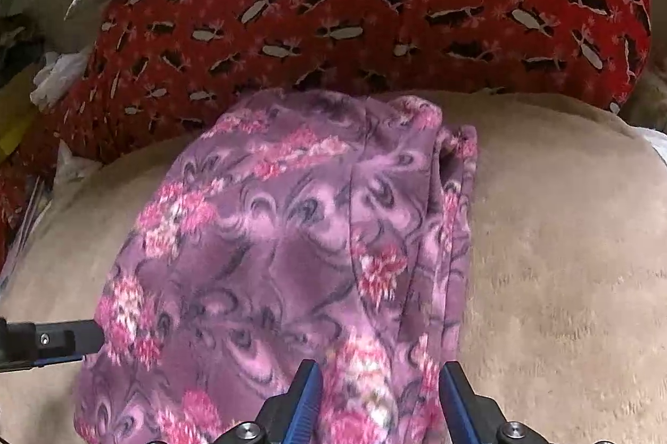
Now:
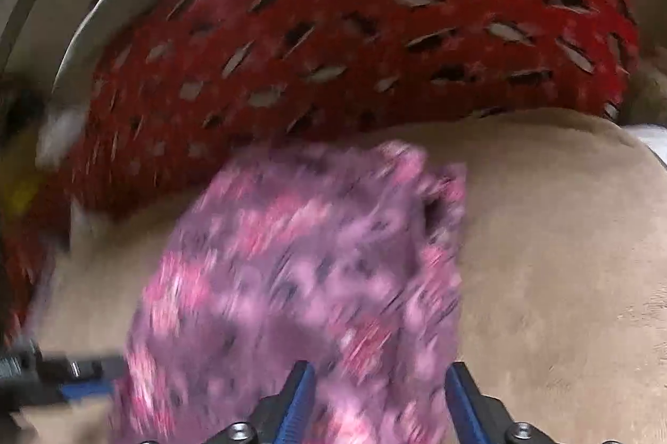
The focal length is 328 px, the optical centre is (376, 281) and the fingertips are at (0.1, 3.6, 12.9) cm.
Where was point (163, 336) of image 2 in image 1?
[157, 260]
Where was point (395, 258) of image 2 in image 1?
[415, 194]
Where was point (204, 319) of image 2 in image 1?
[209, 238]
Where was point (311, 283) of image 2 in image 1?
[331, 206]
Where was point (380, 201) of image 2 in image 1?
[402, 143]
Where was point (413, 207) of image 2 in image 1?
[434, 152]
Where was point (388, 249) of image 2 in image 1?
[410, 184]
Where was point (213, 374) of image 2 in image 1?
[214, 296]
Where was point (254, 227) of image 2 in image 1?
[267, 156]
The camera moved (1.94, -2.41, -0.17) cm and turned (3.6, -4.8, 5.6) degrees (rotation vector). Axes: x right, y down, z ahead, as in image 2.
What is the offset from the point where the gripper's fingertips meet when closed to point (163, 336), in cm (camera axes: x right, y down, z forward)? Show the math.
Same point in image 1: (157, 260)
Lens distortion: too large to triangulate
Depth by eye ≈ 16.7 cm
Right of the camera ≈ -13.0 cm
Down from the camera ≈ 3.4 cm
From the fingertips = (right, down, depth) - fingertips = (-13.0, 3.4, 16.7) - (0.1, 3.6, 12.9) = (-13.1, -0.2, 3.8) cm
Between the fingers? no
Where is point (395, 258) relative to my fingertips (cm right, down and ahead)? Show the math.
Same point in image 1: (415, 194)
Lens distortion: small
Corrected for the turn = (415, 194) rotated by (-3.6, 4.8, -5.6) degrees = (435, 210)
Shift in y = 210 - 258 = -48 px
Pixels from centre = 210 - 281 = -71 px
Depth = (focal length · move down - pixels from centre · move ahead) / shift = (328 · (-2.41) - (-71) · (-0.17)) / (-48) = (-790.48 - 12.07) / (-48) = -802.55 / (-48) = 16.7 cm
Right of the camera = (x - centre x) · depth / focal length = (395 - 376) · 16.7 / 328 = 1.0 cm
Down from the camera = (y - centre y) · depth / focal length = (258 - 281) · 16.7 / 328 = -1.2 cm
From the fingertips = (right, down, depth) - fingertips = (1.0, -1.2, 16.7) - (0.1, 3.6, 12.9) = (0.9, -4.8, 3.8) cm
Between the fingers? no
